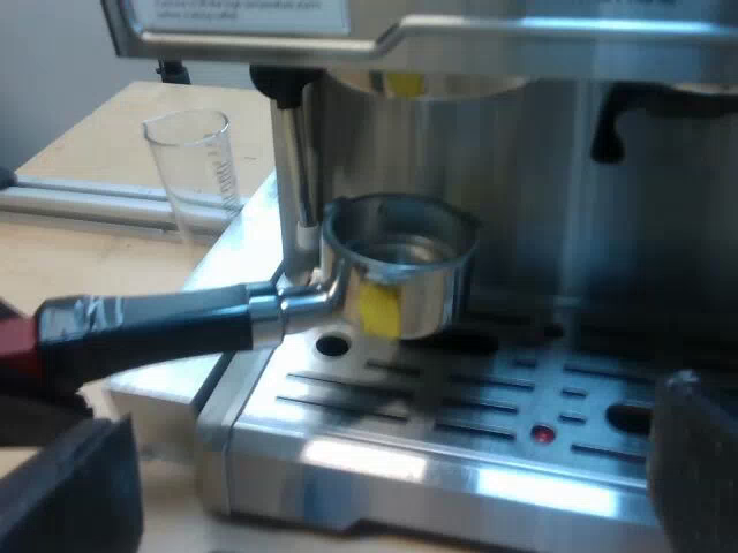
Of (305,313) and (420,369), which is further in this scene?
(420,369)

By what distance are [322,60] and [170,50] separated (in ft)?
0.168

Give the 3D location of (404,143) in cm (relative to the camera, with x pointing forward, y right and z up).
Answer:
(34.8, 1.2, 7.2)

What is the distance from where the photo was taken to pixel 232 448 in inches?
12.67

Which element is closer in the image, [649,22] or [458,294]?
[649,22]

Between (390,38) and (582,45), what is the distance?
0.054m

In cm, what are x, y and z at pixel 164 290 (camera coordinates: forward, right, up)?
(50.0, -15.2, -0.1)

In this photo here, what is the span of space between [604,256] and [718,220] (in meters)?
0.054

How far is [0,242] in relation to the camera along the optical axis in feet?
1.838

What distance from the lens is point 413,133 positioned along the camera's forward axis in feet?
1.124

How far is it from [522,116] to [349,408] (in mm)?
157

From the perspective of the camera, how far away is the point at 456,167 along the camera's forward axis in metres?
0.348

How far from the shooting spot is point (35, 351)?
0.775 feet

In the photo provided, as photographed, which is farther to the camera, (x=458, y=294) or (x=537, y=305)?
(x=537, y=305)

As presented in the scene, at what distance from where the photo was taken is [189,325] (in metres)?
0.251

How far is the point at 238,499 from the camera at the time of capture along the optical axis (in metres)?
0.337

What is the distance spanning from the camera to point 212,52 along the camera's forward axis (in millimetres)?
223
